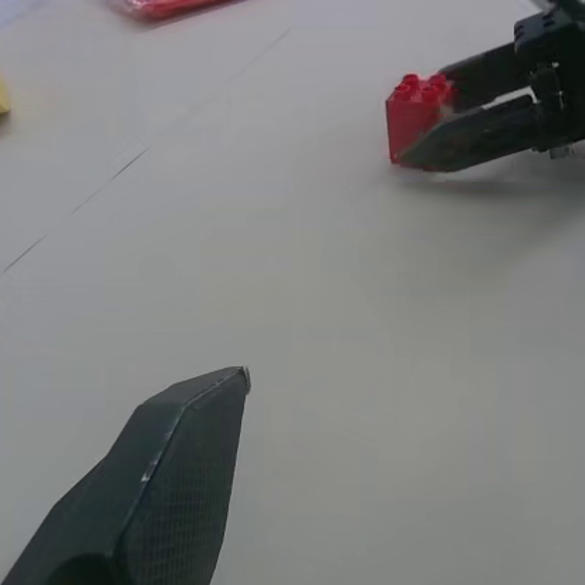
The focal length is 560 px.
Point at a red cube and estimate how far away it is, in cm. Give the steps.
Pixel: (418, 114)
Edges: (388, 135), (444, 75)
Span in pixels = √((444 − 388)² + (135 − 75)²) = 82 px
Real span ≈ 3.8 cm
Depth = focal length × real span ÷ span in pixels = 560 × 3.8 ÷ 82 = 26.0 cm
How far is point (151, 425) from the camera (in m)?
0.07
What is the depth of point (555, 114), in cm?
24.0
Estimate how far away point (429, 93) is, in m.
0.26
